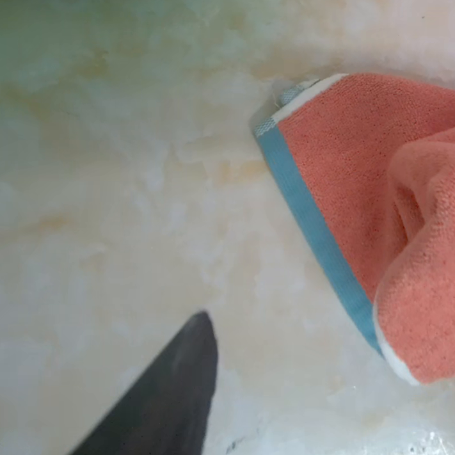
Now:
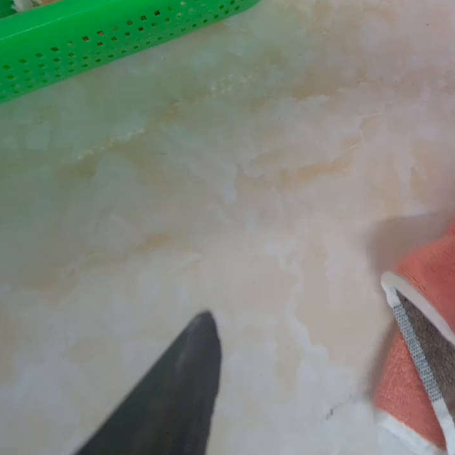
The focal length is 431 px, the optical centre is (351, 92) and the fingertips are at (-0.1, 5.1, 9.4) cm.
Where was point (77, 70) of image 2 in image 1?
out of view
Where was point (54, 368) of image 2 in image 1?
out of view
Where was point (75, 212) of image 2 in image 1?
out of view
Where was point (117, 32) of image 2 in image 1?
out of view
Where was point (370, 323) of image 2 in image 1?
[295, 353]
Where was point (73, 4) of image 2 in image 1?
out of view
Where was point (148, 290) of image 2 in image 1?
[34, 281]
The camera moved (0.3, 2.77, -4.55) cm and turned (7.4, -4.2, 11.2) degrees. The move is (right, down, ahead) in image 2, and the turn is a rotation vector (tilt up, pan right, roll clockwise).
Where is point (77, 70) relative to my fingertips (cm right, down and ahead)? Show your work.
Match in image 1: out of view, so can't triangulate
Depth ≈ 25.5 cm
Right of the camera = (x − centre x) × depth / focal length = (77 − 351) × 25.5 / 431 = -16.2 cm
Down from the camera = (y − centre y) × depth / focal length = (70 − 92) × 25.5 / 431 = -1.3 cm
From the fingertips = (right, down, depth) − fingertips = (-16.2, -1.3, 25.5) − (-0.1, 5.1, 9.4) = (-16.1, -6.4, 16.1) cm
Between the fingers? no
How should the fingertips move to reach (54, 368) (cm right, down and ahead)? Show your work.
Match in image 1: out of view, so can't triangulate
Depth ≈ 21.4 cm
Right of the camera ≈ -14.8 cm
Down from the camera ≈ 12.8 cm
From the fingertips = (right, down, depth) − fingertips = (-14.8, 12.8, 21.4) − (-0.1, 5.1, 9.4) = (-14.7, 7.7, 12.0) cm
Between the fingers? no
